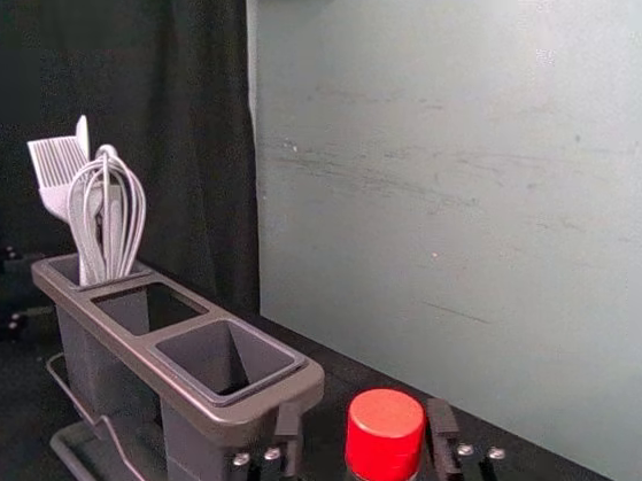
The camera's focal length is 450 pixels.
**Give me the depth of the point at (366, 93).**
0.765 m

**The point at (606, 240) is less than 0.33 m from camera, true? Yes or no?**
no

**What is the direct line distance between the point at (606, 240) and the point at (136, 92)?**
0.800 m

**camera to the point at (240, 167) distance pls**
0.938 m

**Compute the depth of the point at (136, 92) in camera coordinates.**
0.831 m

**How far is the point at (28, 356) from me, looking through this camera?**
0.471 m

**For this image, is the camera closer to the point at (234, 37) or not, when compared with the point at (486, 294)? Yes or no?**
no

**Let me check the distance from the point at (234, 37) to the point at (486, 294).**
0.657 m

